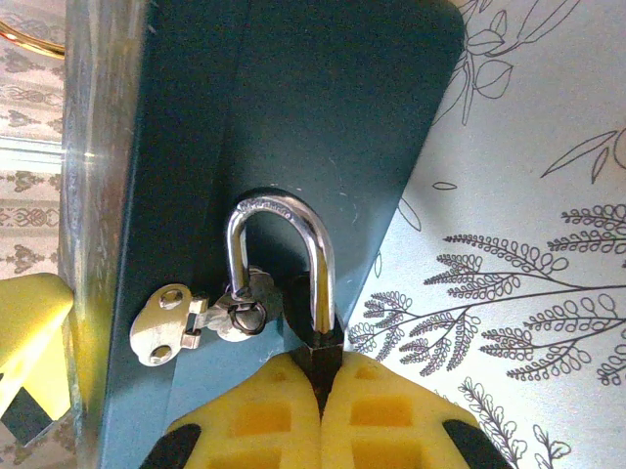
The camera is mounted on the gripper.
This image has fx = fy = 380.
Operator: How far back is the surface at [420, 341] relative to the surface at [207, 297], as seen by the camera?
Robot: 2.0 cm
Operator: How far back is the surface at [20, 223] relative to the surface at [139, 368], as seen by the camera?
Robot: 54.1 cm
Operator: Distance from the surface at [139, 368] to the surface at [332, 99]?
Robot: 7.6 cm
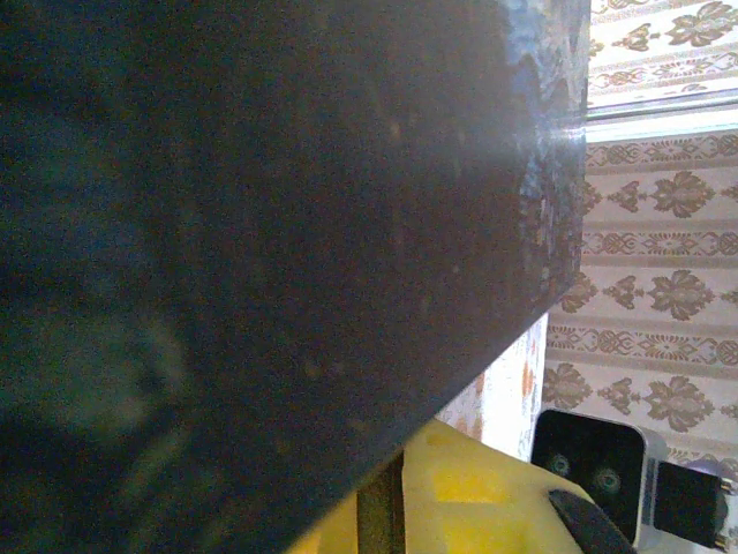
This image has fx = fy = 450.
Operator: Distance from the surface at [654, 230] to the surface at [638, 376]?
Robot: 20.4 cm
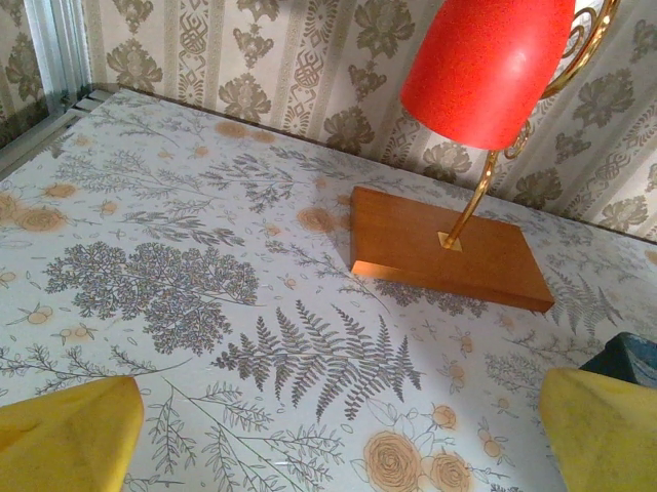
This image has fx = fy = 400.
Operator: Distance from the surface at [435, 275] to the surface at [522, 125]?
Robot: 17.1 cm
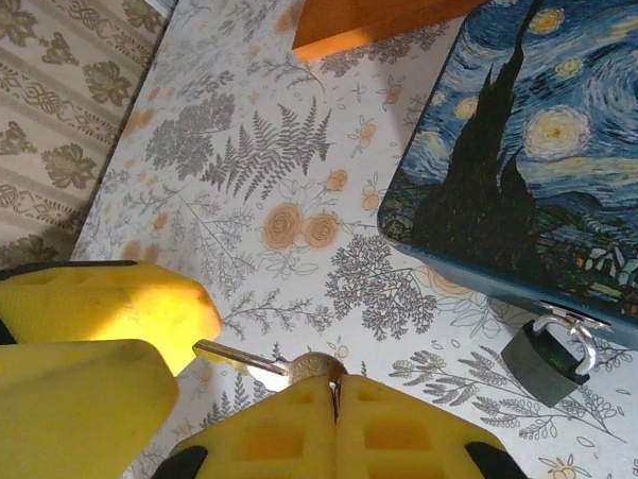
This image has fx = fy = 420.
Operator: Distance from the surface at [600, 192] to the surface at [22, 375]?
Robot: 16.6 cm
